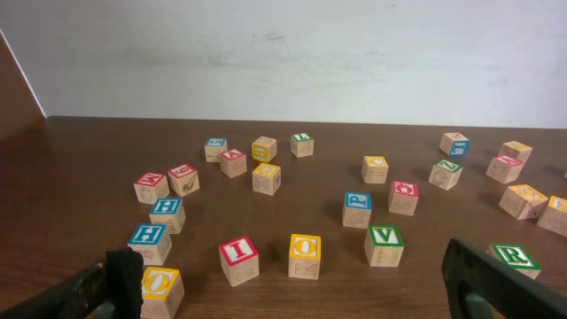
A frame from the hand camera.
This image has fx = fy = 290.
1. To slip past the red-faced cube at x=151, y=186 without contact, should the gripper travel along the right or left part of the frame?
right
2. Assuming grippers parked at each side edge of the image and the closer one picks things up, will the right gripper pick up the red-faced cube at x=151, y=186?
no
